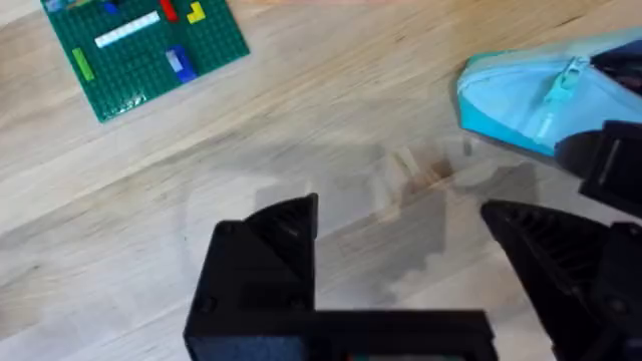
Operator: Quick one: depth of the bag at pixel 531,85?
Robot: 30.1 centimetres
Operator: What's the z-distance of the point at 398,56 from the camera?
Robot: 36.9 centimetres
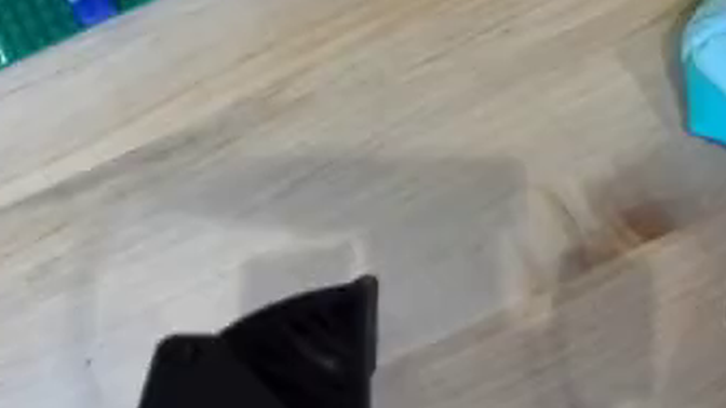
Operator: Quick one: depth of the point at 409,348?
Robot: 35.6 centimetres
Operator: What's the z-distance of the point at 593,342 from the camera?
Robot: 35.8 centimetres
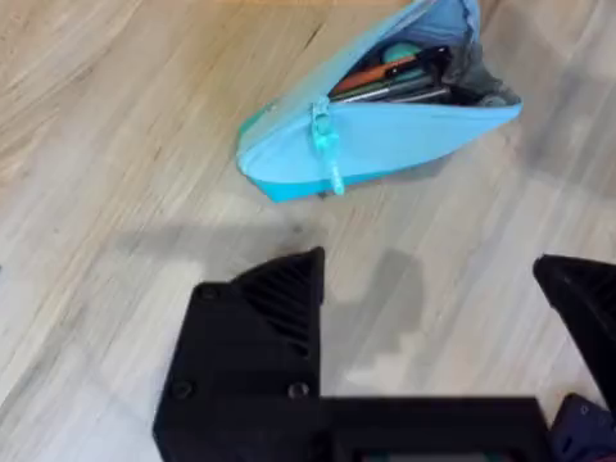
Operator: Quick one: depth of the point at 599,148?
Robot: 47.1 centimetres
Operator: What's the z-distance of the point at 222,140 from the camera?
Robot: 41.3 centimetres
